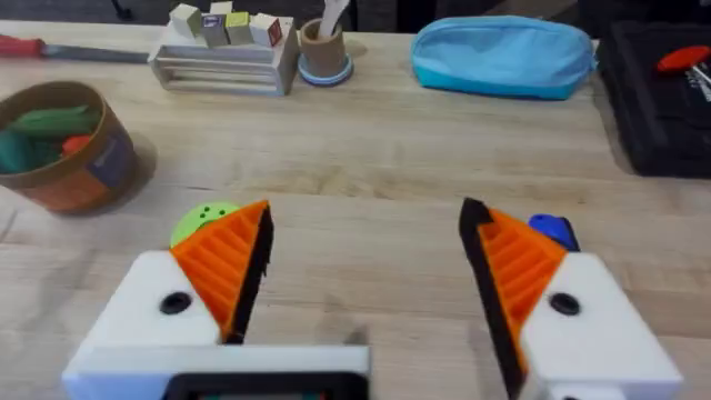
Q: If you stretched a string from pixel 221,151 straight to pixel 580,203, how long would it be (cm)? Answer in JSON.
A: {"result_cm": 44.6}
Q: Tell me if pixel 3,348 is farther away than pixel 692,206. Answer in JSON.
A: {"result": false}
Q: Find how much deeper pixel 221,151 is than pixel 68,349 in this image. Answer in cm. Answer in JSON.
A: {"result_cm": 12.9}
